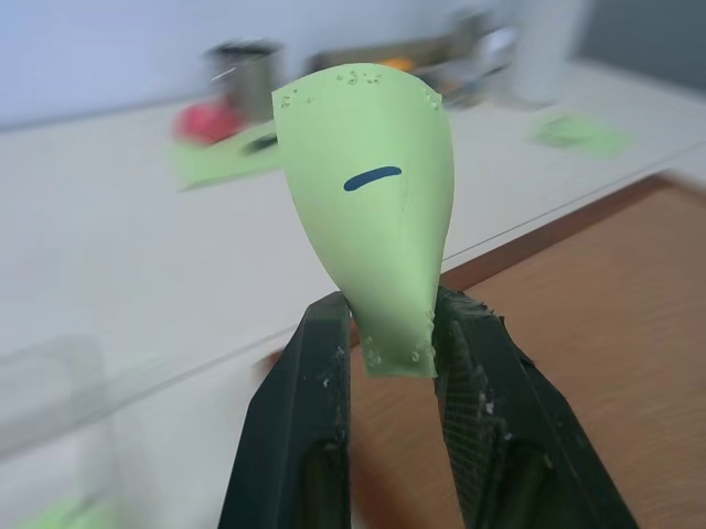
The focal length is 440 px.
Depth of the spot at pixel (183, 362) from the viewer, in centimeters? Just the number.
22.8

Please verify whether the lens is less than 7cm from the spot at pixel (325, 78). True or false?
false

I'm trying to figure out how much farther back the spot at pixel (652, 344) is than the green note located at (375, 211). Any idea, in centimeters? Just the number.
14.5

